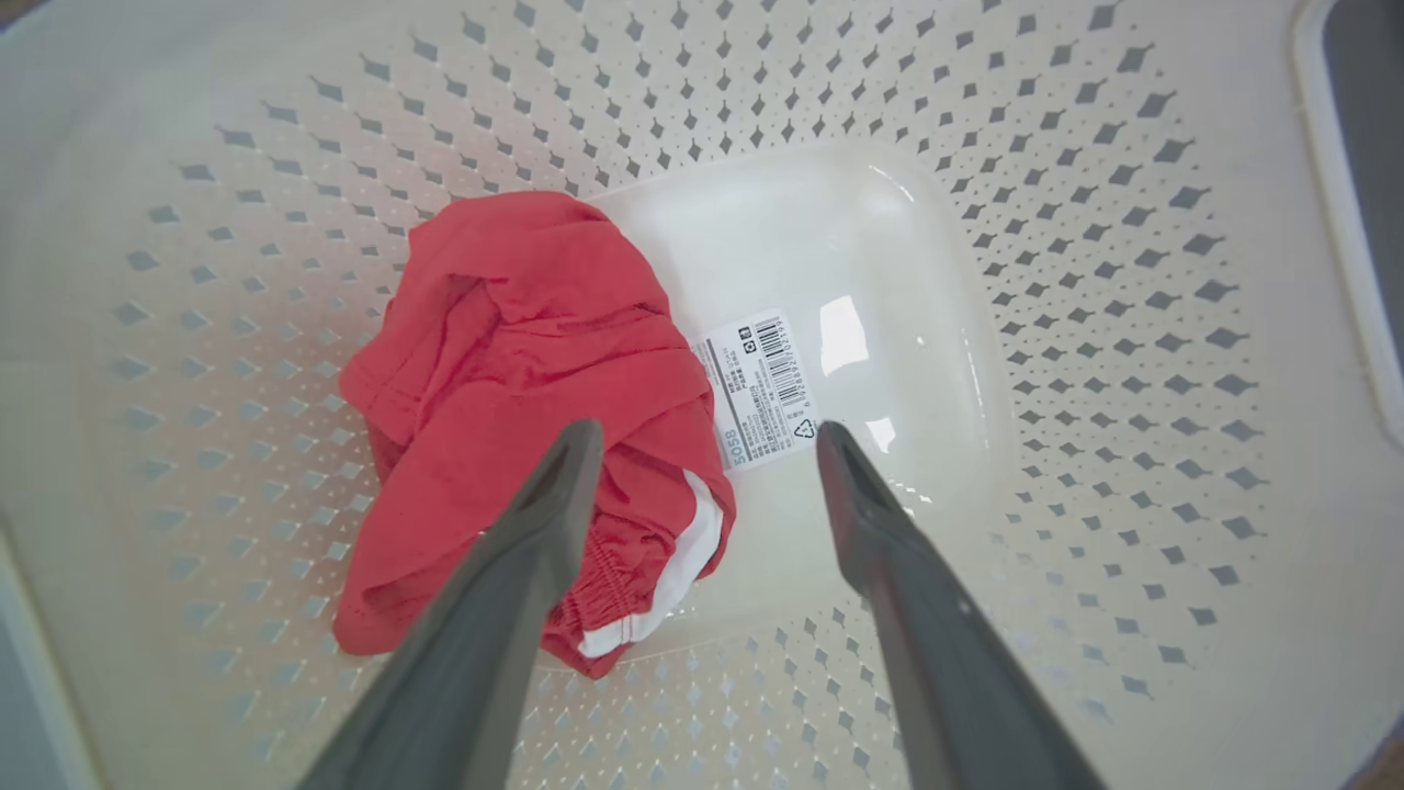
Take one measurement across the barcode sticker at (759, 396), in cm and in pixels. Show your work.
True size ≈ 6.9 cm
Edges: (741, 321), (775, 458)
Apparent size = √((775 − 741)² + (458 − 321)²) = 141 px
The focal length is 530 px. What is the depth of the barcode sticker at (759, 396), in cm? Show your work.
Depth = focal length × true size ÷ apparent size = 530 × 6.9 ÷ 141 = 25.9 cm
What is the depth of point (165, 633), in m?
0.13
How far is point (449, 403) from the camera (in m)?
0.17
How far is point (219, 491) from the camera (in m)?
0.15
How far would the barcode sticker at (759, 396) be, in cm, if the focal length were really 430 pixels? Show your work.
Depth = focal length × true size ÷ apparent size = 430 × 6.9 ÷ 141 = 21.0 cm
